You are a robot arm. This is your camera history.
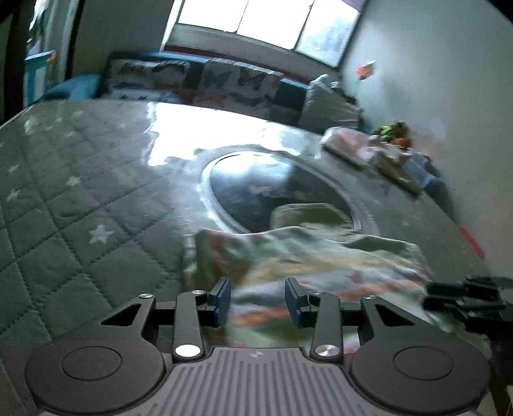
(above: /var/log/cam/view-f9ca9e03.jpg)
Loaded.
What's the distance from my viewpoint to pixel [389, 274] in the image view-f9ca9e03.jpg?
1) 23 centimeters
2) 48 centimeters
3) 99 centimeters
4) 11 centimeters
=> 1)
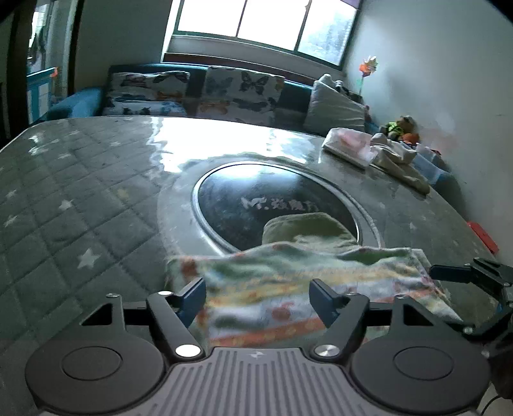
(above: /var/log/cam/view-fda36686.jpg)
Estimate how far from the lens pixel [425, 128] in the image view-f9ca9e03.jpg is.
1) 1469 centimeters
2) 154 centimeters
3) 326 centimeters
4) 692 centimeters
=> 2)
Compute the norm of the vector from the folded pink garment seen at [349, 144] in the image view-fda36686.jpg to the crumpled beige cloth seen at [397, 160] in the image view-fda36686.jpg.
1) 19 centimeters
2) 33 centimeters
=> 1)
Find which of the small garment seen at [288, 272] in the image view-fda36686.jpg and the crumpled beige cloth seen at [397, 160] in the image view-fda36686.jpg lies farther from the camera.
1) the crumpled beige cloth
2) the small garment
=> 1)
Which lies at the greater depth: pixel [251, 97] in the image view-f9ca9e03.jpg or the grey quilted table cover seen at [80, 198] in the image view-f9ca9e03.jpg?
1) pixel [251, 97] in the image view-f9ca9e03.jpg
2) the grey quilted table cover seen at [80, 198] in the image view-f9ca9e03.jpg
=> 1)
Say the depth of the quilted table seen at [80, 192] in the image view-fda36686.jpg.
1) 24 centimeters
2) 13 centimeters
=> 1)
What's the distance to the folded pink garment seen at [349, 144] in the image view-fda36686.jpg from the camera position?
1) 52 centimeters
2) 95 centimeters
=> 1)
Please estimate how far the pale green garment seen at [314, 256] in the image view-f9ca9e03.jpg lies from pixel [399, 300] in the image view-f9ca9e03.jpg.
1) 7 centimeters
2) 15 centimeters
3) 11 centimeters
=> 3)
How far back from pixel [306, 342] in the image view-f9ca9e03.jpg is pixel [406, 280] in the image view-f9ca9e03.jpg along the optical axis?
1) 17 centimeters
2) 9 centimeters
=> 2)
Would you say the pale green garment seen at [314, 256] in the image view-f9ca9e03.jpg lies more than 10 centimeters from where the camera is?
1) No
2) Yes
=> 2)
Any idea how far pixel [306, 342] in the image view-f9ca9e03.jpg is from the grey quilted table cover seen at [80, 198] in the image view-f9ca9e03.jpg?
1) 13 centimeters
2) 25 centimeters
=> 2)
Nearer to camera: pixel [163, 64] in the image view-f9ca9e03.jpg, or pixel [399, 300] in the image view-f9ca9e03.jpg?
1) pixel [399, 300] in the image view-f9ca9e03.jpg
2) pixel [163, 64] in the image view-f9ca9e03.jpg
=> 1)
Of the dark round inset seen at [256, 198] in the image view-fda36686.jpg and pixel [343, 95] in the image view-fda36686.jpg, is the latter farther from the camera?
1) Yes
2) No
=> 1)
